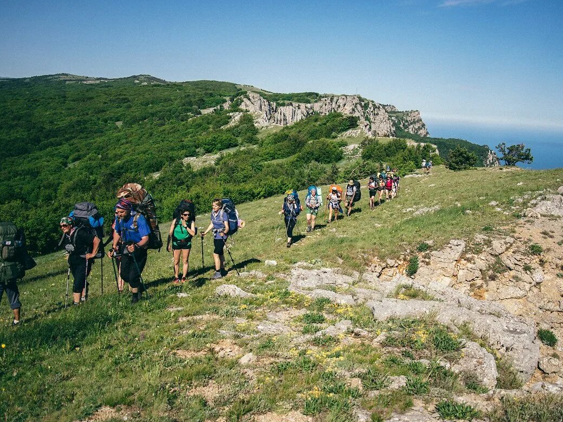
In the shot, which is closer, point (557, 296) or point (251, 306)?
point (251, 306)

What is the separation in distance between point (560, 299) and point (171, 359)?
1416 cm

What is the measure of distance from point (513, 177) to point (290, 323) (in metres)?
24.6

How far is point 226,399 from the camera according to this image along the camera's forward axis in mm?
5114

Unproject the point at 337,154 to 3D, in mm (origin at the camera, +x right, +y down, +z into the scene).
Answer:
(12375, -12310, 69104)

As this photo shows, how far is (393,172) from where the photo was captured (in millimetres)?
25225

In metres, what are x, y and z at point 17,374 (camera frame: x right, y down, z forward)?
(-4.48, 2.78, 5.79)

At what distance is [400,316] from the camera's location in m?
7.87

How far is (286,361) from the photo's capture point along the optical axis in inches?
242

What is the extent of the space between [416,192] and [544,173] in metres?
9.55

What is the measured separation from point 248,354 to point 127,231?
507 cm

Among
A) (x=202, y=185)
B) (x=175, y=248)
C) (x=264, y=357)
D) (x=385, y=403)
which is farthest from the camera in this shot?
(x=202, y=185)

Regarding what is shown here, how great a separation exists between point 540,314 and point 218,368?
12456mm

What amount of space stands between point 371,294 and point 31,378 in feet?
25.7

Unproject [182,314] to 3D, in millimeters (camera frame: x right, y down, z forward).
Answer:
(-2441, 2566, 8170)

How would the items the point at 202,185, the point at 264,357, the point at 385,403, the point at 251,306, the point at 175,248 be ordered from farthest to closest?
the point at 202,185 > the point at 175,248 > the point at 251,306 > the point at 264,357 > the point at 385,403

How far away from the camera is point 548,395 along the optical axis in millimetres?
4930

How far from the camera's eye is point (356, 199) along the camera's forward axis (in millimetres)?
20813

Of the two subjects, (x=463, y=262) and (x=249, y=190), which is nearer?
(x=463, y=262)

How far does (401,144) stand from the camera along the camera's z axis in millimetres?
61150

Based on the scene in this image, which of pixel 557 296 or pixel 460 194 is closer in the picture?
pixel 557 296

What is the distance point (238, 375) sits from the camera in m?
5.75

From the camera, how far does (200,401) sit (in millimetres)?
5039
